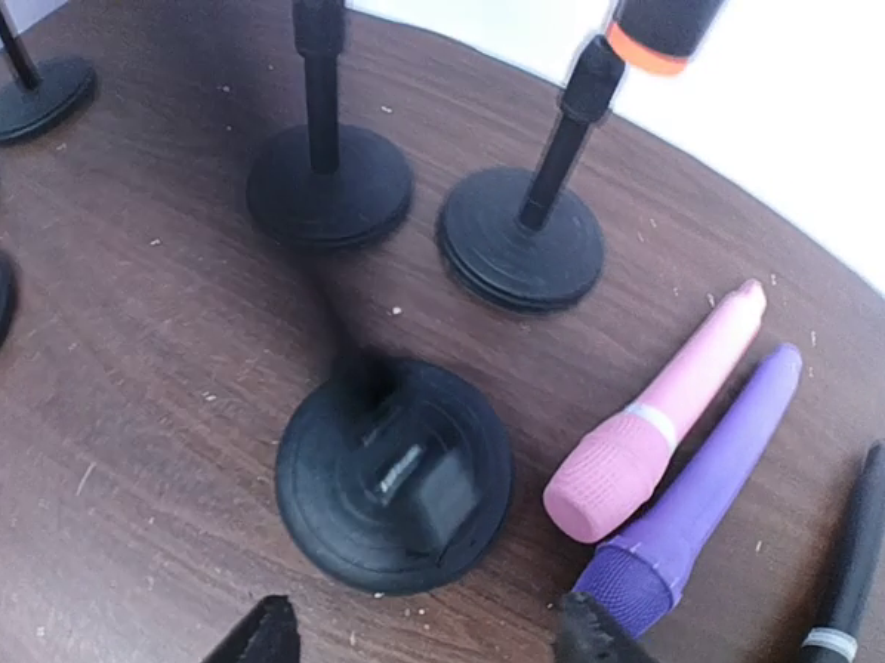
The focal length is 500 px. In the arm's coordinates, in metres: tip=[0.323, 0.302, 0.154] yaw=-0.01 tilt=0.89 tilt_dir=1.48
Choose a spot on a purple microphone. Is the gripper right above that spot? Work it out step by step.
Purple microphone: at (637, 576)
Where the gripper would land: (397, 603)
Gap right in the image ~ 0.104 m
Gap up in the image ~ 0.006 m
Image right, in the arm's axes = (cos(yaw), sin(yaw)) = (cos(-0.01), sin(-0.01)) = (1.000, -0.010)
Image up, in the arm's axes = (-sin(yaw), cos(yaw)) = (0.010, 1.000)
Move = gap right * image right + gap up * image up = 0.104 * (1.000, -0.010) + 0.006 * (0.010, 1.000) = (0.104, 0.005) m
New position = tip + move = (0.323, 0.302) + (0.104, 0.005) = (0.427, 0.307) m
Length of the move = sqrt(0.104**2 + 0.005**2) = 0.104 m
Lined up (within 0.02 m)? 0.104 >= 0.02, so no
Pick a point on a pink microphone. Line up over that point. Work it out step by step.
Pink microphone: at (610, 474)
Where the gripper would land: (397, 603)
Gap right in the image ~ 0.094 m
Gap up in the image ~ 0.054 m
Image right, in the arm's axes = (cos(yaw), sin(yaw)) = (cos(-0.01), sin(-0.01)) = (1.000, -0.010)
Image up, in the arm's axes = (-sin(yaw), cos(yaw)) = (0.010, 1.000)
Move = gap right * image right + gap up * image up = 0.094 * (1.000, -0.010) + 0.054 * (0.010, 1.000) = (0.095, 0.053) m
New position = tip + move = (0.323, 0.302) + (0.095, 0.053) = (0.418, 0.355) m
Length of the move = sqrt(0.095**2 + 0.053**2) = 0.109 m
Lined up before the move (within 0.02 m)? 0.109 >= 0.02, so no
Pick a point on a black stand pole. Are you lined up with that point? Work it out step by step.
Black stand pole: at (518, 237)
Where the gripper would land: (397, 603)
Gap right in the image ~ 0.069 m
Gap up in the image ~ 0.199 m
Image right, in the arm's axes = (cos(yaw), sin(yaw)) = (cos(-0.01), sin(-0.01)) = (1.000, -0.010)
Image up, in the arm's axes = (-sin(yaw), cos(yaw)) = (0.010, 1.000)
Move = gap right * image right + gap up * image up = 0.069 * (1.000, -0.010) + 0.199 * (0.010, 1.000) = (0.071, 0.198) m
New position = tip + move = (0.323, 0.302) + (0.071, 0.198) = (0.394, 0.500) m
Length of the move = sqrt(0.071**2 + 0.198**2) = 0.210 m
Lined up (within 0.02 m)? 0.210 >= 0.02, so no
